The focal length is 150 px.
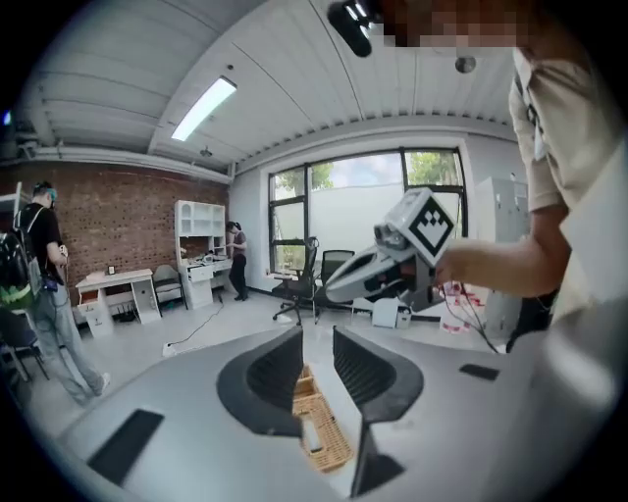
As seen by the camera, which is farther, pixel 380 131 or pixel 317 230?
pixel 317 230

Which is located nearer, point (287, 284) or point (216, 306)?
point (287, 284)

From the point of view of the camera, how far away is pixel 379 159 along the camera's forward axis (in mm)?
2094

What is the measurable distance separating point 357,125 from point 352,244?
6.190 ft

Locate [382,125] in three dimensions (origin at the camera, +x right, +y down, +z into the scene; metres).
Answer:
(0.918, -1.808, 1.604)

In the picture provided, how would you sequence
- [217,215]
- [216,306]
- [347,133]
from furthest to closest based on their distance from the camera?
[217,215] > [216,306] > [347,133]

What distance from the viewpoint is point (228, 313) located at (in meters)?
2.010

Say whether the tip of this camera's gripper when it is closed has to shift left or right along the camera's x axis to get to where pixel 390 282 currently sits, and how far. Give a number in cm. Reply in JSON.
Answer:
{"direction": "right", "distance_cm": 8.6}

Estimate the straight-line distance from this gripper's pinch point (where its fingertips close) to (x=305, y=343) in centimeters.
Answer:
172.1

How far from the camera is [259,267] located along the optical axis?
2914mm

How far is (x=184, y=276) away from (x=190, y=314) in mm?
619

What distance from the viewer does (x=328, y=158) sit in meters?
2.387

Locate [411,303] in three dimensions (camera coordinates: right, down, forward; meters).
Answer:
(0.135, 0.071, 0.185)

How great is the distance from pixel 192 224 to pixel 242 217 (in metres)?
1.028

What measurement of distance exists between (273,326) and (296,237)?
5.525 ft

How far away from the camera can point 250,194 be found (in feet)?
9.267

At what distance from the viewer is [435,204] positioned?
0.137 metres

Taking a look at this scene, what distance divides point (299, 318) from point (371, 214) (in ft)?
6.312

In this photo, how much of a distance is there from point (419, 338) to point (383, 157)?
2.696 metres

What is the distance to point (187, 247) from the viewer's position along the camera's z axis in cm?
229.0

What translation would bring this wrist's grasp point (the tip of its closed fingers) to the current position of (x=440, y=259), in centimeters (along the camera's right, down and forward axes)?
(15.5, -4.6, 5.3)

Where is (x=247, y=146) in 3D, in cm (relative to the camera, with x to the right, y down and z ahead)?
(-125.4, -195.7, 220.8)

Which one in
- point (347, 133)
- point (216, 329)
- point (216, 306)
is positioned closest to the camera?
point (216, 329)

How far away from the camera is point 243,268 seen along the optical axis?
2.556 m

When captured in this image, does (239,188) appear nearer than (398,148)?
No

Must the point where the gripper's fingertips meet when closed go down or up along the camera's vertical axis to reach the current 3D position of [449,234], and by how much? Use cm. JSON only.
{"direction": "up", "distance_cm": 7.6}

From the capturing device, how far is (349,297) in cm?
19.1
